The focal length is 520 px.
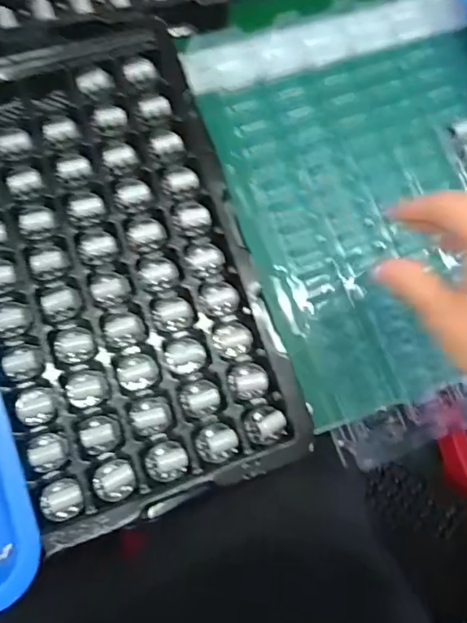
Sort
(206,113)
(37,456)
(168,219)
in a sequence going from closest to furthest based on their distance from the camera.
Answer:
1. (37,456)
2. (168,219)
3. (206,113)

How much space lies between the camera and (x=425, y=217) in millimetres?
313

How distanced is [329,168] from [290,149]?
0.04 metres

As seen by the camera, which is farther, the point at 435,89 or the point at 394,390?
the point at 435,89

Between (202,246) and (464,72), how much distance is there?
0.948ft

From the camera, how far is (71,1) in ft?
1.40

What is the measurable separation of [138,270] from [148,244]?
0.083 feet

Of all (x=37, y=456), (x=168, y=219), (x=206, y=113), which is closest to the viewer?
(x=37, y=456)

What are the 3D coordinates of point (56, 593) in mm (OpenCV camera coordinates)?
(-166, 258, 476)

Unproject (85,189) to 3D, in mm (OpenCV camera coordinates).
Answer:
(-116, -95, 387)

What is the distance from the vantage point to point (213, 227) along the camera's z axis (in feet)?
1.30

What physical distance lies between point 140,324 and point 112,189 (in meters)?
0.11

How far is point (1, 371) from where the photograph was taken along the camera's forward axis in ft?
1.15

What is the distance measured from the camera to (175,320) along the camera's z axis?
0.38 meters

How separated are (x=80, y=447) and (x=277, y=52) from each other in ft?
1.18

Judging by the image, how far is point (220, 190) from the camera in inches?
15.44

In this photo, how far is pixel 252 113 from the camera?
0.43 meters

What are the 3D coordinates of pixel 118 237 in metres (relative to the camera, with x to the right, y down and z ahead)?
(-0.088, -0.058, 0.382)

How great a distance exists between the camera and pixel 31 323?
363mm

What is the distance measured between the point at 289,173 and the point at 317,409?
0.19 meters

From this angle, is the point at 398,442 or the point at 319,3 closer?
the point at 398,442

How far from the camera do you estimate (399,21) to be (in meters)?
0.46

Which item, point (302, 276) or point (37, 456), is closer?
point (37, 456)
